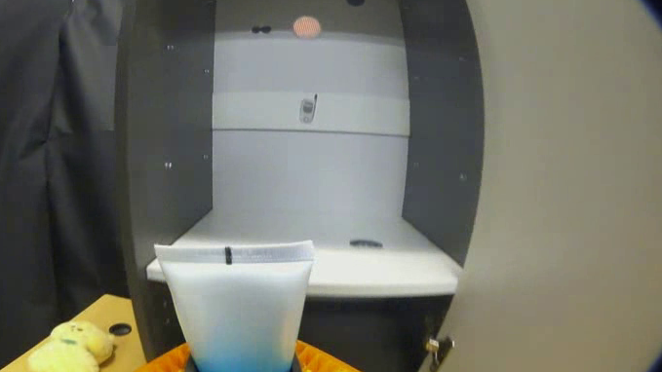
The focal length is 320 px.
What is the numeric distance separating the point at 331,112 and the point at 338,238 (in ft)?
0.801

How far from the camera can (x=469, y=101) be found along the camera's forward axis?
12.55 inches

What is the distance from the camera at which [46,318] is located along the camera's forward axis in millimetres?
608

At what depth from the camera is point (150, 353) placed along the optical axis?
0.858 ft

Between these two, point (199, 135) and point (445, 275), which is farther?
point (199, 135)

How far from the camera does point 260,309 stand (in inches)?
3.57

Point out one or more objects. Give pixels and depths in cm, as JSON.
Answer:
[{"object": "cabinet", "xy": [164, 135], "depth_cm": 31.4}, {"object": "yellow plush toy", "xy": [70, 354], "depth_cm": 30.2}, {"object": "squeeze tube", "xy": [241, 320], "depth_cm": 9.0}, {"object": "white shelf", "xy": [386, 272], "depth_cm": 31.4}]

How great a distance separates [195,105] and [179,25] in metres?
0.136

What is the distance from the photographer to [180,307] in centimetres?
8.9

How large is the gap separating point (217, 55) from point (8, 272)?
87.0 centimetres

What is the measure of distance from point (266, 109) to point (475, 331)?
1.534 feet

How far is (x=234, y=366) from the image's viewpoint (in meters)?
0.093

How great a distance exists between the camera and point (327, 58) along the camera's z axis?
20.50 inches

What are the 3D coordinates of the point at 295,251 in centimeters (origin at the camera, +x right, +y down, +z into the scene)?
(-1.0, 2.3, 9.7)

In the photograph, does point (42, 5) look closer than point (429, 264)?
No

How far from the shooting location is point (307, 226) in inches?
18.66

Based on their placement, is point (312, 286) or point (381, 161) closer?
point (312, 286)

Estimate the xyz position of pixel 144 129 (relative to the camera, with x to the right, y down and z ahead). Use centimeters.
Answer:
(-17.5, -6.7, 26.6)
